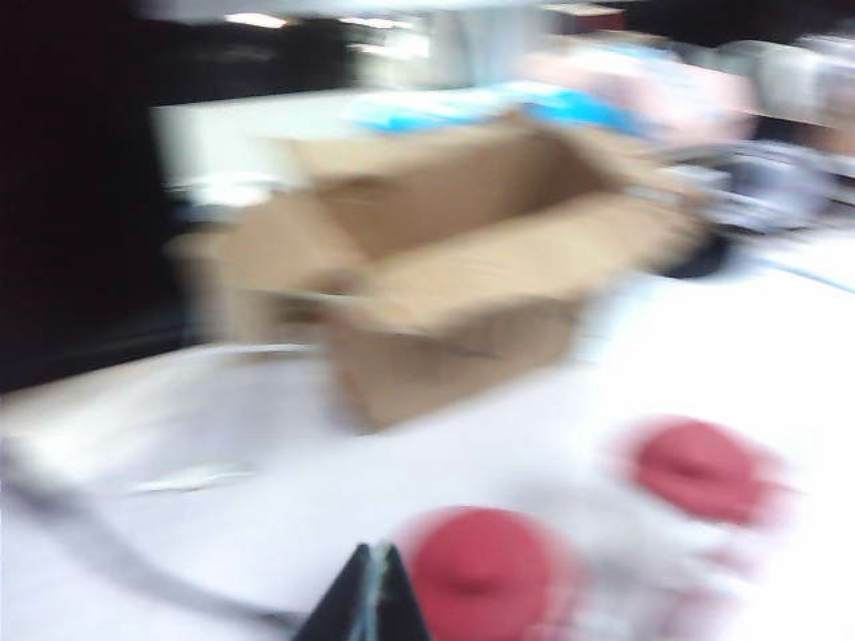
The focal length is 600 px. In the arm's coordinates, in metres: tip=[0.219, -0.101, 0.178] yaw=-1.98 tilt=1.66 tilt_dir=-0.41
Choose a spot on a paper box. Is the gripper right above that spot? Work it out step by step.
Paper box: pixel (454, 281)
Spot straight below the gripper: below the picture
Offset right in the picture ≈ 0.013 m
Offset up in the picture ≈ 0.206 m
Picture right, in the arm's axes = (cos(yaw), sin(yaw)) = (cos(-1.98), sin(-1.98)) = (-0.398, -0.917)
Picture up, in the arm's axes = (-sin(yaw), cos(yaw)) = (0.917, -0.398)
Move = offset right * picture right + offset up * picture up = 0.013 * (-0.398, -0.917) + 0.206 * (0.917, -0.398) = (0.184, -0.094) m
Goal = tip + move = (0.219, -0.101) + (0.184, -0.094) = (0.403, -0.195) m
Distance to move = sqrt(0.184^2 + (-0.094)^2) = 0.207 m
Lined up (within 0.02 m)? 0.207 >= 0.02, so no
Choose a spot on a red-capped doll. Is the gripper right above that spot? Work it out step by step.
Red-capped doll: pixel (484, 568)
Spot straight below the gripper: below the picture
Offset right in the picture ≈ 0.020 m
Offset up in the picture ≈ 0.080 m
Picture right, in the arm's axes = (cos(yaw), sin(yaw)) = (cos(-1.98), sin(-1.98)) = (-0.398, -0.917)
Picture up, in the arm's axes = (-sin(yaw), cos(yaw)) = (0.917, -0.398)
Move = offset right * picture right + offset up * picture up = 0.020 * (-0.398, -0.917) + 0.080 * (0.917, -0.398) = (0.065, -0.050) m
Goal = tip + move = (0.219, -0.101) + (0.065, -0.050) = (0.284, -0.151) m
Distance to move = sqrt(0.065^2 + (-0.050)^2) = 0.082 m
Lined up (within 0.02 m)? 0.082 >= 0.02, so no
